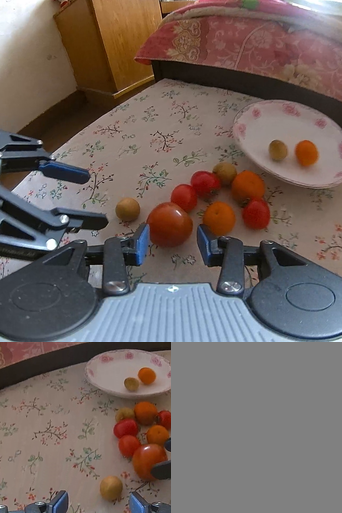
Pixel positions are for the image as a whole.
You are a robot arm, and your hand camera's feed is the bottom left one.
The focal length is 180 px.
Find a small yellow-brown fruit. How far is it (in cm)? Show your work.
Pixel: (111, 487)
Edge pixels: (111, 475), (111, 502)
Apparent size = 502 - 475 = 27 px
True size ≈ 2.9 cm
Distance from the camera = focal length × true size / apparent size = 180 × 2.9 / 27 = 19.3 cm
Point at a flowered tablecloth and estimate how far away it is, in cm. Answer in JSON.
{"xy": [23, 426], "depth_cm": 27.9}
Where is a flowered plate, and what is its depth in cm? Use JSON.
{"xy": [100, 363], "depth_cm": 34.8}
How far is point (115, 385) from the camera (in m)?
0.318
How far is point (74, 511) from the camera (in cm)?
19.5
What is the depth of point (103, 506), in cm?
19.7
